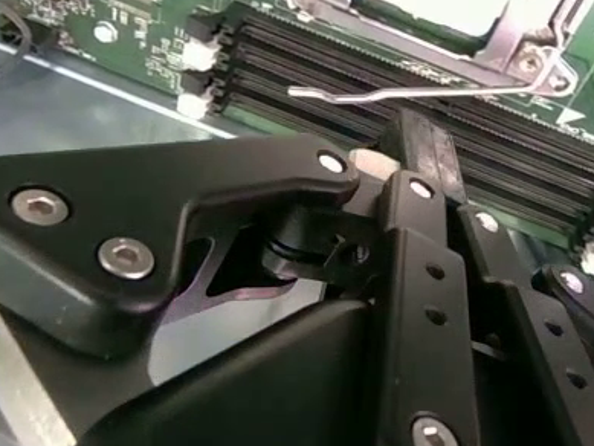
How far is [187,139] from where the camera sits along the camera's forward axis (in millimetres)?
221

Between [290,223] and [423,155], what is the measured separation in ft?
0.15

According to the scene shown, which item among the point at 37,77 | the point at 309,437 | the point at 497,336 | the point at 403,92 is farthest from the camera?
the point at 37,77

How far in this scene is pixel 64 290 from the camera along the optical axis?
72 millimetres

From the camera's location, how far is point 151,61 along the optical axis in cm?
22.1

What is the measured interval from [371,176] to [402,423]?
0.07 m

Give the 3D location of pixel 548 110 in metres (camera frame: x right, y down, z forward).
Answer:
(0.080, -0.036, 0.184)

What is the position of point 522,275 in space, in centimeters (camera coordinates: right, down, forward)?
(4.3, 1.0, 11.2)

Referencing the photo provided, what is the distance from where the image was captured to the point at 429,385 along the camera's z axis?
0.235ft

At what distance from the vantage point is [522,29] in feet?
0.53

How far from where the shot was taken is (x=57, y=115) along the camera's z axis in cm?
21.6

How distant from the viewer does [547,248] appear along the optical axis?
220 millimetres

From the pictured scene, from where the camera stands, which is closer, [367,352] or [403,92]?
[367,352]

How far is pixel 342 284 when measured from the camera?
117mm

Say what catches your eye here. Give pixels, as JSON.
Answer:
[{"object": "thin wire lever", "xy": [417, 92]}]

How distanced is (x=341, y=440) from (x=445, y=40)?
0.14 m

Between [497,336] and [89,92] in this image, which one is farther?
[89,92]
